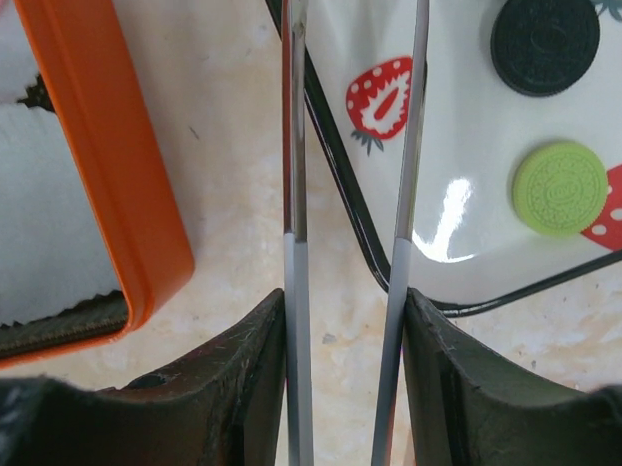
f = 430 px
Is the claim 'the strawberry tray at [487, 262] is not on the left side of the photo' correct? yes
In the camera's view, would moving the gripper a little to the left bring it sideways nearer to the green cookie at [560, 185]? no
